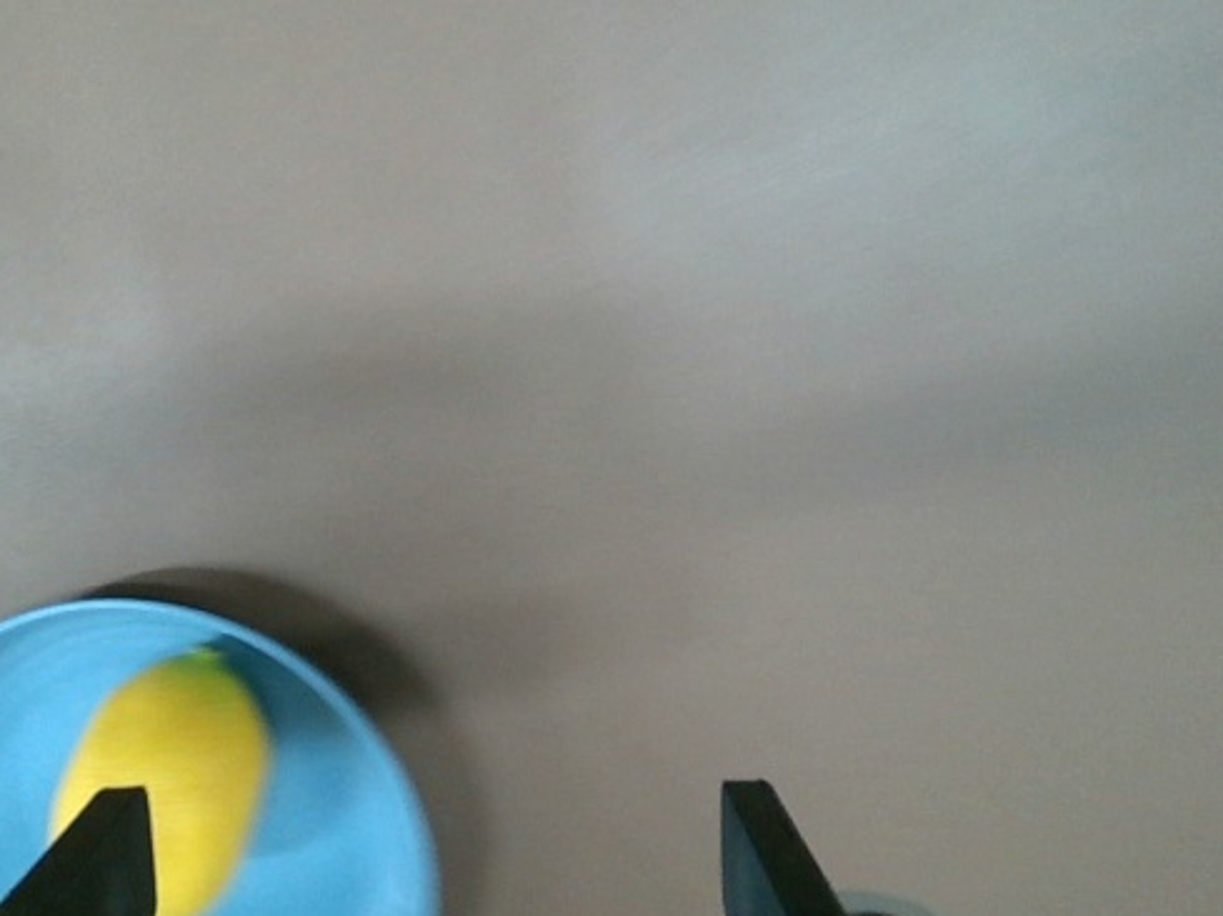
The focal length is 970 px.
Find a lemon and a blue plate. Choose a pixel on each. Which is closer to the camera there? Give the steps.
Lemon: pixel (168, 779), depth ≈ 28.9 cm
Blue plate: pixel (336, 904), depth ≈ 34.5 cm
Depths: 28.9 < 34.5
Closer to the camera: lemon
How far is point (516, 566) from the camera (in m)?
0.334
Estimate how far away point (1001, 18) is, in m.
0.290
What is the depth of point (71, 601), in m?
0.329
